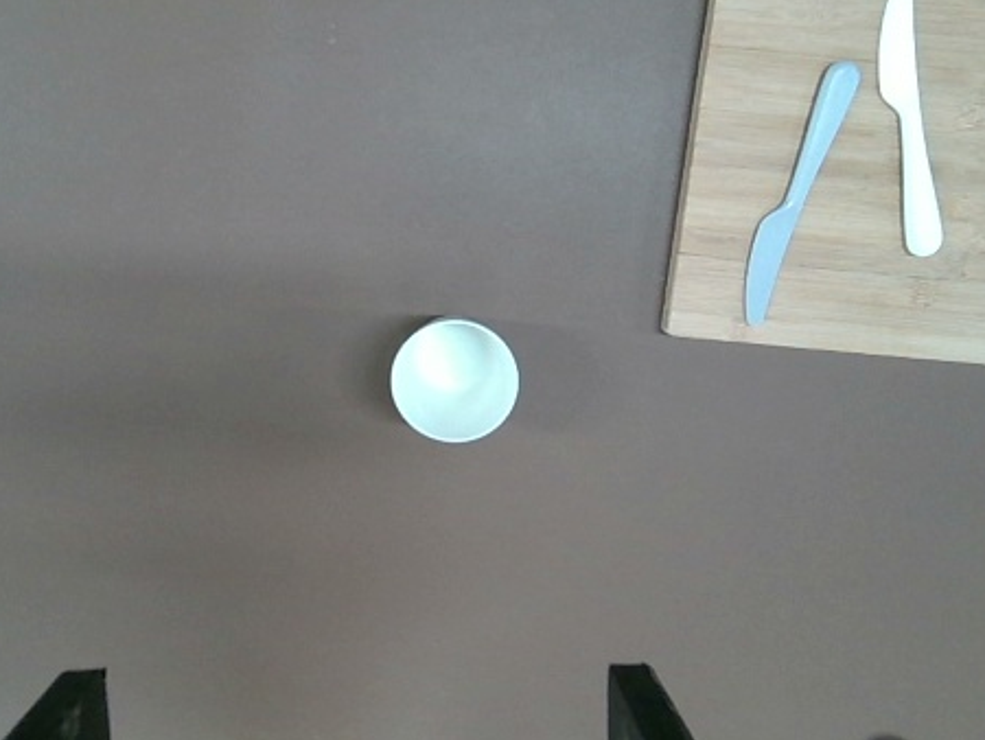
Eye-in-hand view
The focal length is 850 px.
Operator: how much left or right till im lined up with the white cup at pixel (456,379)
(A) 4.3 cm right
(B) 4.3 cm left
Robot: (A)
Operator: How far is the white cup at pixel (456,379) beyond where the jaws currently end, along the gripper axis?
(A) 40.9 cm
(B) 60.7 cm
Robot: (A)
Operator: vertical offset, wrist-cam image, gripper line to the white cup at pixel (456,379)
I need it in centimeters.
Robot: 0.7 cm up
